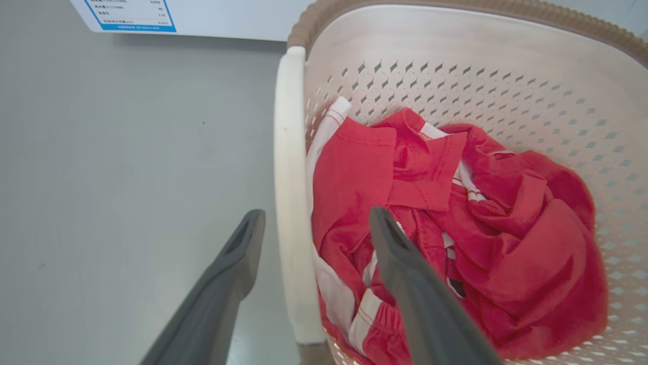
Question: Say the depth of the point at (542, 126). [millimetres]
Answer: 221 mm

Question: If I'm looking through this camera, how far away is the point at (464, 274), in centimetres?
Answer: 18.5 cm

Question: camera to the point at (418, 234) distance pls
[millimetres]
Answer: 190 mm

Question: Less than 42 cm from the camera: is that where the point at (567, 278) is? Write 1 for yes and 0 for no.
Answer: 1

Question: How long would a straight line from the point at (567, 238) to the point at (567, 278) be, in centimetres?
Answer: 2.9 cm

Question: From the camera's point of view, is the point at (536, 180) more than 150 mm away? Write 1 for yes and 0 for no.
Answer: 1

